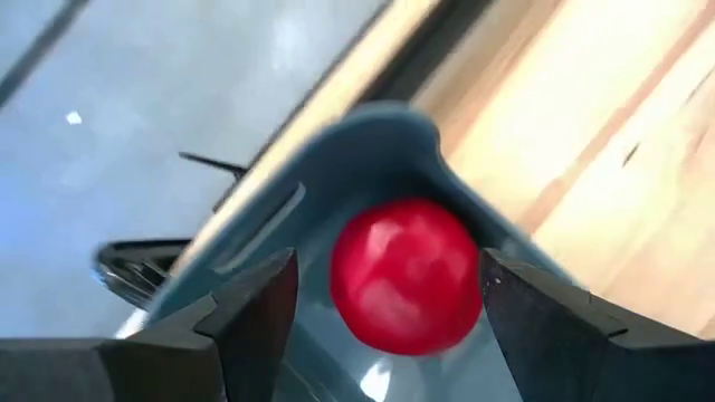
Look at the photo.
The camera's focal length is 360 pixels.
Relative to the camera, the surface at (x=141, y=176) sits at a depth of 119.5 centimetres.
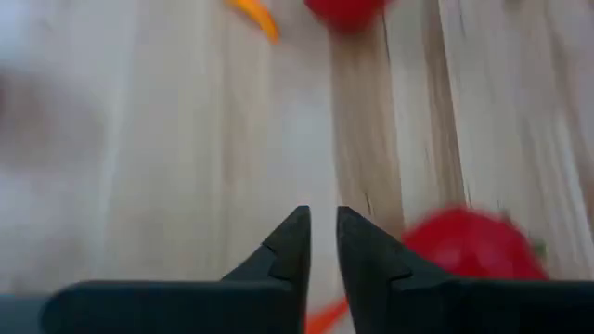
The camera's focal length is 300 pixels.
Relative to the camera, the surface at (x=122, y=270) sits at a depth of 16.7 centimetres.
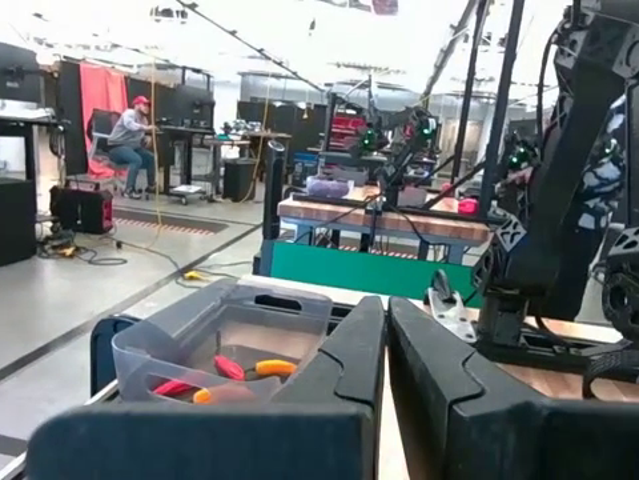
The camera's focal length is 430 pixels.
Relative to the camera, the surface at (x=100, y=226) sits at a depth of 394.7 centimetres.
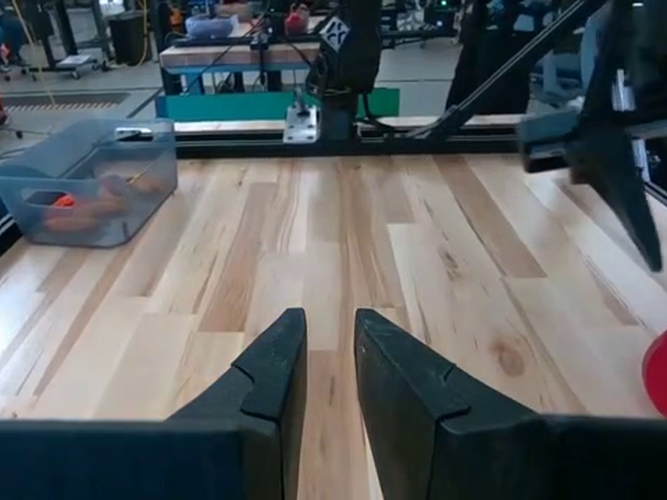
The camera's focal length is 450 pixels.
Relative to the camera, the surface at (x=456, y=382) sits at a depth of 7.0 centimetres.
